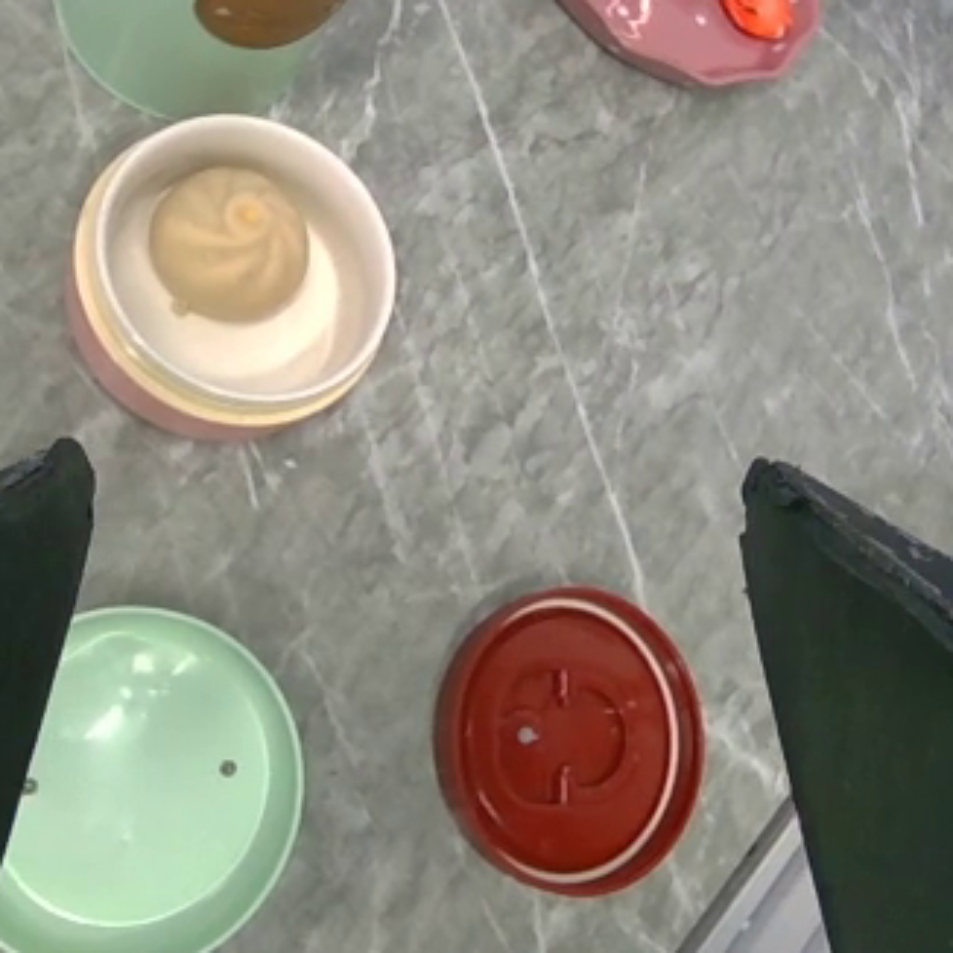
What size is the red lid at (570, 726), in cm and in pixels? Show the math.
True span ≈ 11.6 cm
Opposite edges: (570, 589), (570, 893)
Span in pixels = 893 - 589 = 304 px
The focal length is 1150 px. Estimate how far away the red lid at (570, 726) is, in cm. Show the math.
Distance from the camera = focal length × true span / span in pixels = 1150 × 11.6 / 304 = 43.9 cm
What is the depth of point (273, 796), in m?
0.376
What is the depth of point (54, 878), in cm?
36.4
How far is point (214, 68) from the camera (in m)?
0.430
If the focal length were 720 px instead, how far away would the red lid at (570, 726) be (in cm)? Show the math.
Distance from the camera = focal length × true span / span in pixels = 720 × 11.6 / 304 = 27.5 cm
